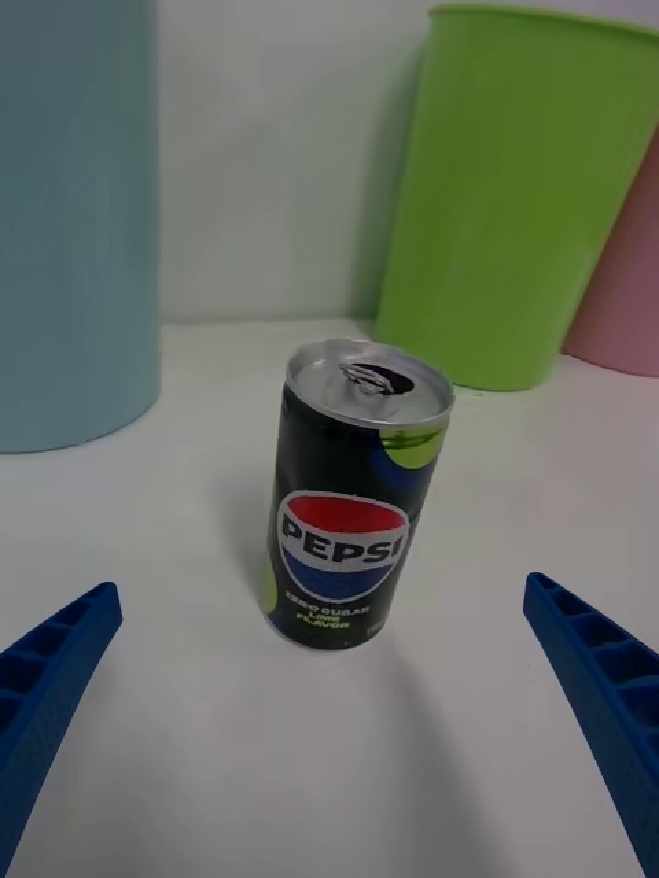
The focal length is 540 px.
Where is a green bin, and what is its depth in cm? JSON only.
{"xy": [514, 192], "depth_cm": 32.6}
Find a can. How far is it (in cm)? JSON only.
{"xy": [353, 502], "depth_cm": 15.9}
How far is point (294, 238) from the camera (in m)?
0.422
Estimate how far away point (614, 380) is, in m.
0.452
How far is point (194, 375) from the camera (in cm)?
36.0
